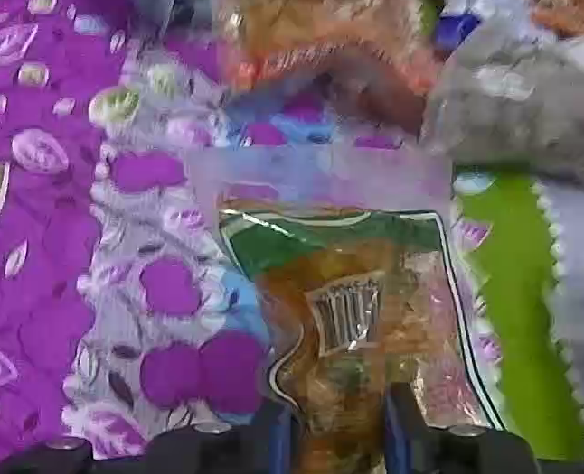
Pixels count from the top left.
Input: What's the depth of the spot at 40,73 in this frame? Roughly is fine. Spell it out.
Output: twenty-six centimetres
Input: What's the z-distance of the spot at 406,15 from the camera? Roughly is fine. Spell it out.
Output: thirty-two centimetres
Input: Kindly provide the distance between the spot at 473,231 and the spot at 246,54. Roughly is fine. Spell it out.
Output: twelve centimetres
Input: depth of the spot at 473,231
Roughly is fine. Spell it out.
Output: twenty-seven centimetres
Input: How far from the camera would you say the spot at 246,54 is? Roughly is fine. Spell it out.
Output: twenty-eight centimetres
Input: Camera-to-spot at 238,145 range? Roughly is fine. Spell it out.
Output: twenty-seven centimetres
Input: What's the spatial distance between the spot at 268,66 and the spot at 40,73? Roughly is fine. Spell it out.
Output: nine centimetres
